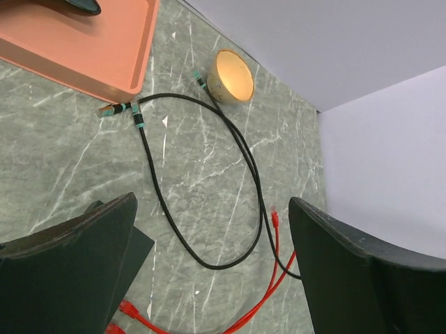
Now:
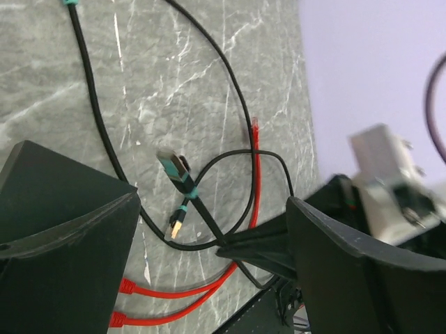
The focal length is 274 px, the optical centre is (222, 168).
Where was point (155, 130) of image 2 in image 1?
[176, 207]
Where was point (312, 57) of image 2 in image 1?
[331, 165]
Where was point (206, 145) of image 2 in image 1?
[215, 224]
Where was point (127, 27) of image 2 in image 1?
[171, 141]
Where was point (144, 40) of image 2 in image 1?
[181, 149]
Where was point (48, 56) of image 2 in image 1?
[122, 156]
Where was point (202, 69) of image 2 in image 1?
[221, 169]
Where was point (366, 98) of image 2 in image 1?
[378, 203]
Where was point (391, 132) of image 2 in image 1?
moved
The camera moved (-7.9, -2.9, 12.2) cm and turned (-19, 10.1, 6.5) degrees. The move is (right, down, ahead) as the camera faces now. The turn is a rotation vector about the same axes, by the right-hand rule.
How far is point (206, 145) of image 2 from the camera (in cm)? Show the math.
Same point in image 1: (215, 224)
Lens distortion: small
With the camera's turn undone = (215, 224) rotated by (19, -10.1, -6.5) degrees = (167, 136)
Parallax in x = 167 - 206 = -39 px
Pixels from centre = 167 - 222 = -55 px
Depth = (focal length * move right - pixels from centre * move ahead) / parallax = (274 * (-7.9) - (-55) * 12.2) / (-39) = (-2164.6 - (-671)) / (-39) = -1493.6 / (-39) = 38.3 cm
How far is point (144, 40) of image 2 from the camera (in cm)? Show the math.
Same point in image 1: (181, 149)
Lens distortion: small
With the camera's turn undone = (181, 149) rotated by (19, -10.1, -6.5) degrees = (116, 57)
Parallax in x = 116 - 144 = -28 px
Pixels from centre = 116 - 222 = -106 px
Depth = (focal length * move right - pixels from centre * move ahead) / parallax = (274 * (-7.9) - (-106) * 12.2) / (-28) = (-2164.6 - (-1293.2)) / (-28) = -871.4 / (-28) = 31.1 cm
